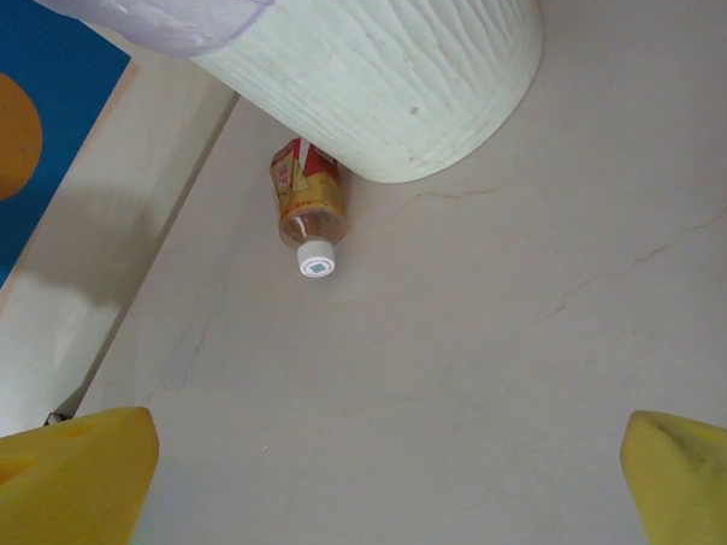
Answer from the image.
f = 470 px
The sideways correction needed to align the end effector with the white cap @ (314,254) is 60 mm to the left.
Only counting the approach direction, the white cap @ (314,254) is forward of the fingertip plane by 279 mm.
